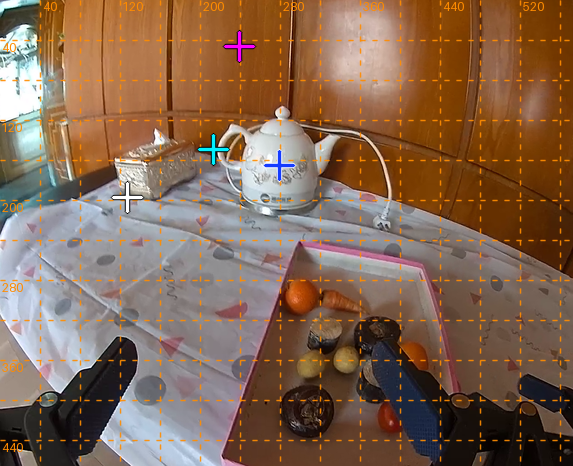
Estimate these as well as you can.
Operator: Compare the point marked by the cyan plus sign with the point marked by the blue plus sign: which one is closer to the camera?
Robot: The point marked by the blue plus sign
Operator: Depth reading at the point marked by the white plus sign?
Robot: ~56.2 centimetres
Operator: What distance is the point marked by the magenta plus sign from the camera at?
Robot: ~57.3 centimetres
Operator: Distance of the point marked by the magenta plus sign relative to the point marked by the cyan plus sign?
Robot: ~29.6 centimetres
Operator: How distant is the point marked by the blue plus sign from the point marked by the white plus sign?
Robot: ~35.1 centimetres
